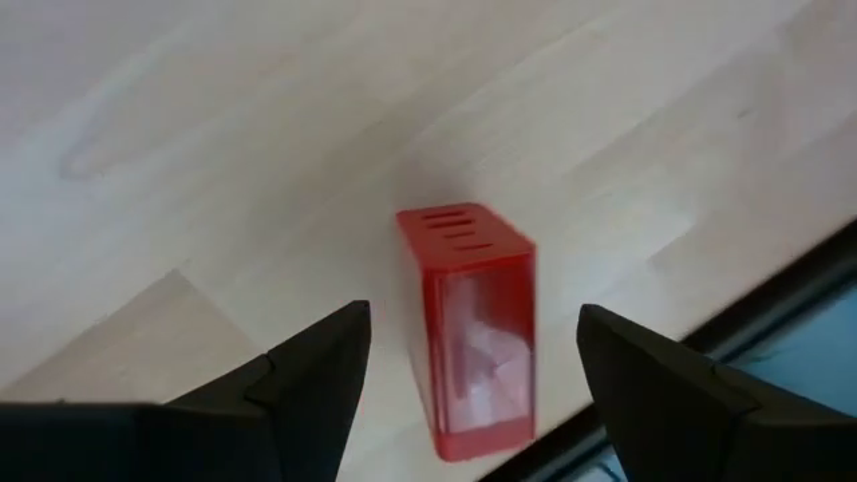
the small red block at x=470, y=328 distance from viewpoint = 0.101 m
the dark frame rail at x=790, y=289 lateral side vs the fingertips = Right
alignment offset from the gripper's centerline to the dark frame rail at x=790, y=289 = 0.137 m right; 0.022 m down
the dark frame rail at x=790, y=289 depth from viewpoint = 0.177 m
